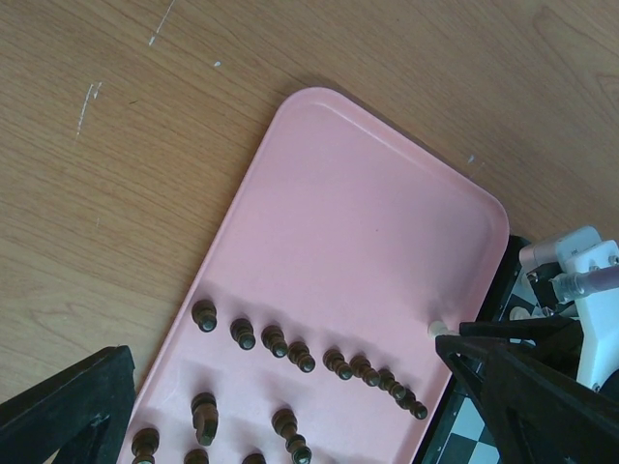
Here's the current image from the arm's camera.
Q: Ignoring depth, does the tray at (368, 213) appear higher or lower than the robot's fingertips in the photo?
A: Higher.
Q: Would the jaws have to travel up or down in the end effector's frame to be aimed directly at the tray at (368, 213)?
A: Down.
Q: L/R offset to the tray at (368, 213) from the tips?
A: 4.5cm right.
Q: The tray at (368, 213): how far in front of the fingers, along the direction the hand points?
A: 19.3cm.
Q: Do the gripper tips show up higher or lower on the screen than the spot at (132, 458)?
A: Higher.
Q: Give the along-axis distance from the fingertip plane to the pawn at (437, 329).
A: 17.5cm.
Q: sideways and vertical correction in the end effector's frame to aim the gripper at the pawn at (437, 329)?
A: 10.5cm right, 12.8cm down.
